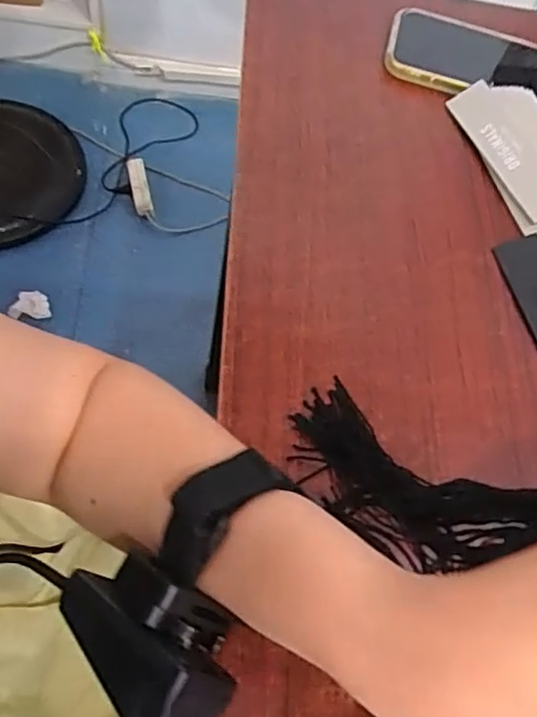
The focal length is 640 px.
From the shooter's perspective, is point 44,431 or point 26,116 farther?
point 26,116

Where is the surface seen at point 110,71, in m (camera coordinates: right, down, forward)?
(-0.387, -0.703, 1.530)

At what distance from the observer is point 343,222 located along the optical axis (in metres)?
0.42

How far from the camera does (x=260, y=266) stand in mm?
397

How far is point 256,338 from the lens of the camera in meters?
0.38

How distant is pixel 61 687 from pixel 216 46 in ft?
5.45

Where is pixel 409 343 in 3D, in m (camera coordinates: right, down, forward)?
(0.086, -0.009, 0.391)

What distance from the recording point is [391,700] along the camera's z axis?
0.17 metres

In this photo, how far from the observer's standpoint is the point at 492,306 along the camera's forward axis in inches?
16.51

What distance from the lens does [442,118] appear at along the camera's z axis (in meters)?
0.48

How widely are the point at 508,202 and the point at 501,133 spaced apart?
53 mm

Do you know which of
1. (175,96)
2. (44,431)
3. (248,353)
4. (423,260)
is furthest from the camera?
(175,96)

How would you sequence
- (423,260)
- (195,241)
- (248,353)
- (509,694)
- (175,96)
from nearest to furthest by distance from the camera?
(509,694), (248,353), (423,260), (195,241), (175,96)

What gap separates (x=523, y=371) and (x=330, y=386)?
126 mm

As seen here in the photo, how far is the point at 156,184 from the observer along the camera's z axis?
1460mm

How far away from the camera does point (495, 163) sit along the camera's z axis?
18.20 inches

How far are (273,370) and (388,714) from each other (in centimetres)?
21.8

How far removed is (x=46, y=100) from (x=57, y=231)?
42.5 centimetres

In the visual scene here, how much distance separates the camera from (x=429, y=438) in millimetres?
364

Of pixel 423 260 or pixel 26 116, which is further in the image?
pixel 26 116

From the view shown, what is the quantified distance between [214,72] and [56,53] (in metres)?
0.38

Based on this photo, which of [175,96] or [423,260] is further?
[175,96]

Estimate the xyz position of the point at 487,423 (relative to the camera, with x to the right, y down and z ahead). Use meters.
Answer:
(0.127, 0.037, 0.374)
